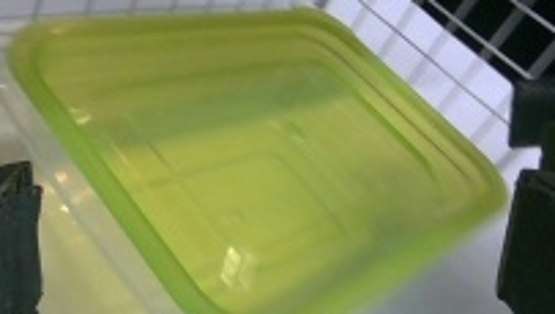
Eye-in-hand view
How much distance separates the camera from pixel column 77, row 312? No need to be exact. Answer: It's 16 cm away.
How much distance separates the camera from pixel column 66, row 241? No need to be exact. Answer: It's 17 cm away.
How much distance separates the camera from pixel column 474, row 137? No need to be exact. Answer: It's 39 cm away.
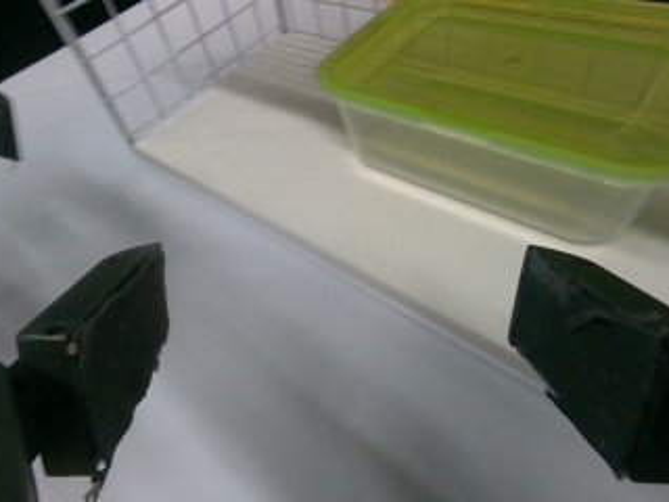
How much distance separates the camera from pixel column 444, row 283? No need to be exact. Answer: It's 19 cm away.
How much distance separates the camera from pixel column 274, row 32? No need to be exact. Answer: It's 35 cm away.
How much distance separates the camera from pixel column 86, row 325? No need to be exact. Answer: It's 6 cm away.
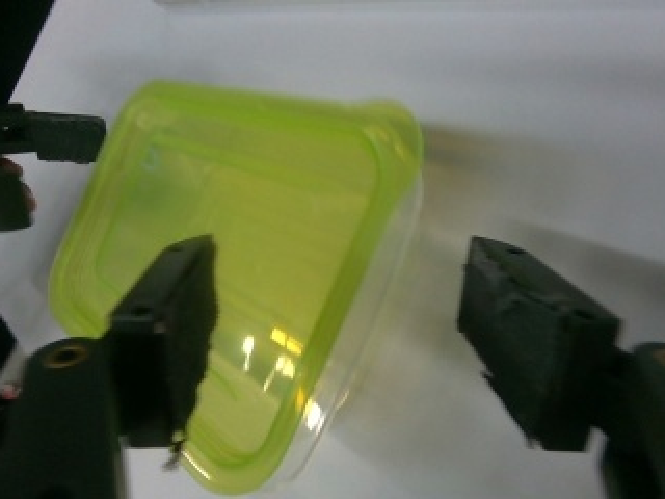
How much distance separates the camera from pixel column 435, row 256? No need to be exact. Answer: It's 15 cm away.
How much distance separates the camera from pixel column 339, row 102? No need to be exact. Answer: It's 19 cm away.
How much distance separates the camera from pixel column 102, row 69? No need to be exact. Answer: It's 33 cm away.
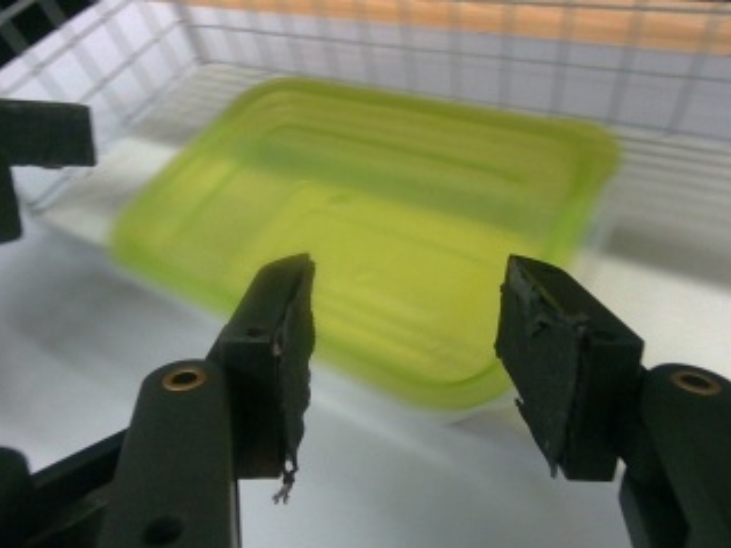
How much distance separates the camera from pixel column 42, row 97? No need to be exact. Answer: It's 38 cm away.
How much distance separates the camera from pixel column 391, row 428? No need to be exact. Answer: It's 18 cm away.
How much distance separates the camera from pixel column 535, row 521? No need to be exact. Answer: It's 16 cm away.
